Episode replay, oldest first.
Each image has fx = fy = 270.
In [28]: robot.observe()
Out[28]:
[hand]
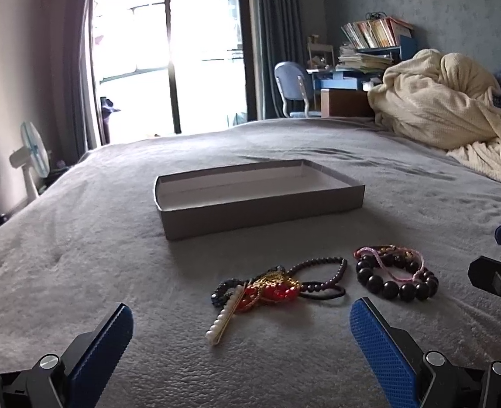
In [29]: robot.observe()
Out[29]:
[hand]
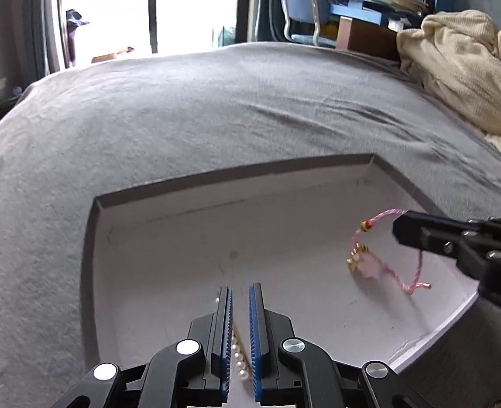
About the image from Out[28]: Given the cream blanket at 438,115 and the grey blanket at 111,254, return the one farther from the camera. cream blanket
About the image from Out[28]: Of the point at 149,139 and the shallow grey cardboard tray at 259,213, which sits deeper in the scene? point at 149,139
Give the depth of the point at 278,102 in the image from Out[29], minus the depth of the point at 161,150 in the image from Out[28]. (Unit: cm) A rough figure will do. -41
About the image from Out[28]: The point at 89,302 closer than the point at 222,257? Yes.
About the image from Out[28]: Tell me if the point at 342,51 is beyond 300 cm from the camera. No.
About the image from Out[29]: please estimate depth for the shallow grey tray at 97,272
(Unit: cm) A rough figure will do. 15
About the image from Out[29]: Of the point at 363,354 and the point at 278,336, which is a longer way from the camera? point at 363,354
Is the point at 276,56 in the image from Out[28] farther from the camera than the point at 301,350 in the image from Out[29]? Yes.
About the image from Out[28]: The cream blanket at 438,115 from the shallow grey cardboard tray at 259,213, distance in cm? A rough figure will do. 102
